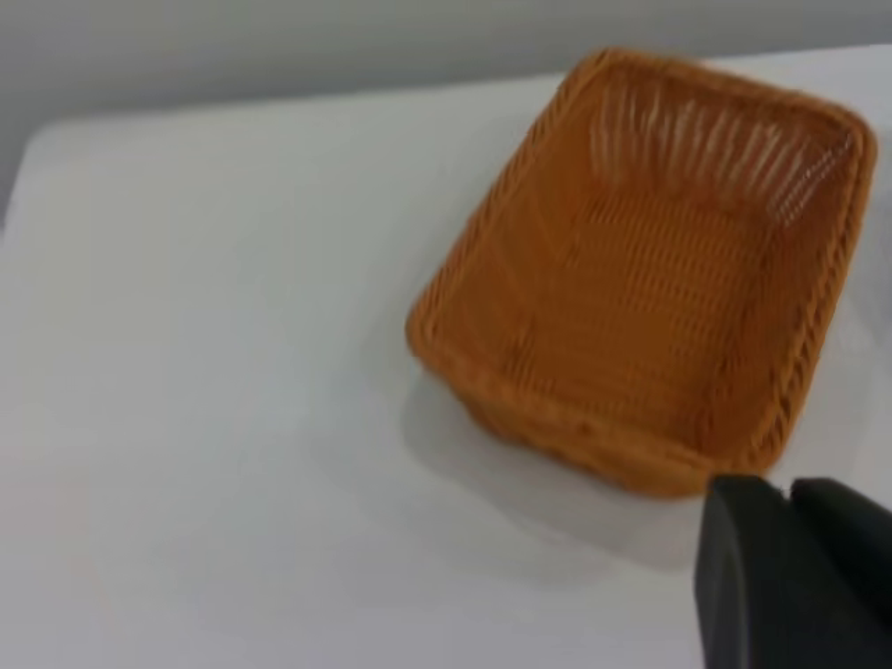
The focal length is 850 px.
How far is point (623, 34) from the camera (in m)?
0.773
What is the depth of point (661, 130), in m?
0.628
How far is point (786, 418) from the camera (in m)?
0.452
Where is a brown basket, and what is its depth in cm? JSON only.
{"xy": [655, 264], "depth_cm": 62.1}
